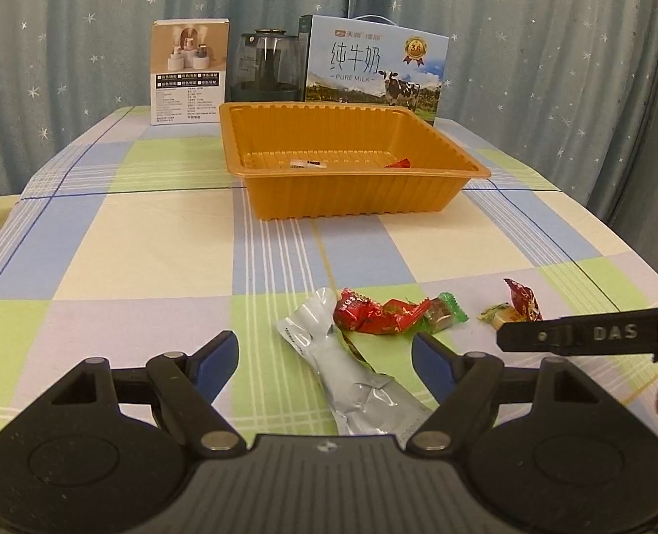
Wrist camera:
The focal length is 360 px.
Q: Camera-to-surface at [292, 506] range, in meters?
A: 0.046 meters
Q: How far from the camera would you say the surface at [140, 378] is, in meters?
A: 0.084 meters
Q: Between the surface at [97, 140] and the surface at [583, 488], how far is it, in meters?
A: 0.641 meters
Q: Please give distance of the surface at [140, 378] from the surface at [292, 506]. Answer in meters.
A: 0.059 meters
